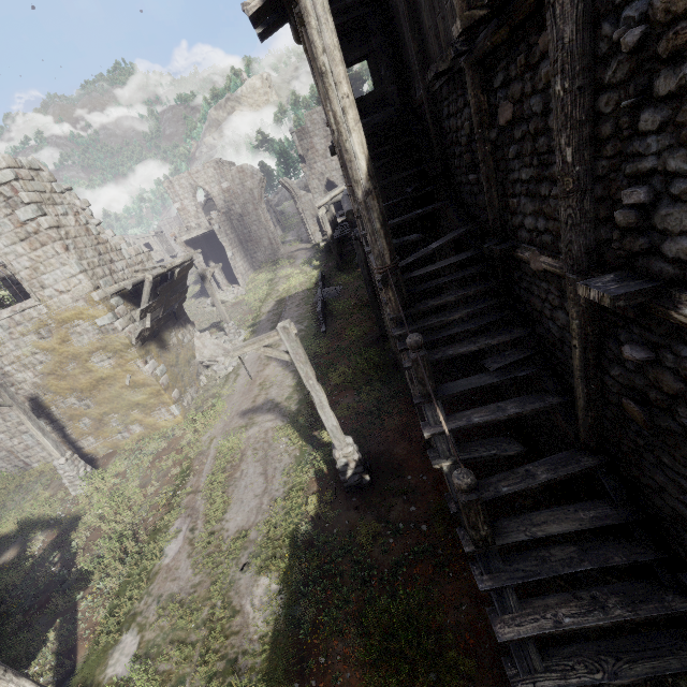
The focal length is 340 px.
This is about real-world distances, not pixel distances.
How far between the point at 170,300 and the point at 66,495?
31.1ft

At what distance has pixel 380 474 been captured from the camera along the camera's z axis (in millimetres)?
9164

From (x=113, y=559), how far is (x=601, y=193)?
13.7 metres

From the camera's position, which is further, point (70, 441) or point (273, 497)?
point (70, 441)

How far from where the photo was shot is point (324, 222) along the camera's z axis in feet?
80.0

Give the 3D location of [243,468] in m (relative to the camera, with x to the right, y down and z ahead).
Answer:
(-3.27, 4.07, 11.18)

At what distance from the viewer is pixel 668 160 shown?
263 cm

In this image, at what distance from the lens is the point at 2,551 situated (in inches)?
510

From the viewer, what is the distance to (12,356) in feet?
44.9

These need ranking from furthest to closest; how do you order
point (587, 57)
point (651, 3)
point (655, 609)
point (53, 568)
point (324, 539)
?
point (53, 568), point (324, 539), point (655, 609), point (587, 57), point (651, 3)

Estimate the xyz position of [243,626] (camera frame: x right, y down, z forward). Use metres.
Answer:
(-2.03, 5.72, 6.95)

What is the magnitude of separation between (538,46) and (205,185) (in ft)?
117

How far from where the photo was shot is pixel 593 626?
416 cm

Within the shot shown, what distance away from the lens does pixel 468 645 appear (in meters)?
5.54

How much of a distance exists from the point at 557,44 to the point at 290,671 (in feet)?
31.4

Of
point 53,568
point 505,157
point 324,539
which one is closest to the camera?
point 505,157

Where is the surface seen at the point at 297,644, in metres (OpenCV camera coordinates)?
(-0.86, 5.65, 6.45)

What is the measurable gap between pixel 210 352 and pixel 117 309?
6.06 m

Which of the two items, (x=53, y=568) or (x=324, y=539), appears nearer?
(x=324, y=539)

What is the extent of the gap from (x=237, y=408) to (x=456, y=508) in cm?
1128

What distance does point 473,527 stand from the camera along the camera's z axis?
4594 mm

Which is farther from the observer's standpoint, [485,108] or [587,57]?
[485,108]

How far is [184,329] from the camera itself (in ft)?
61.2
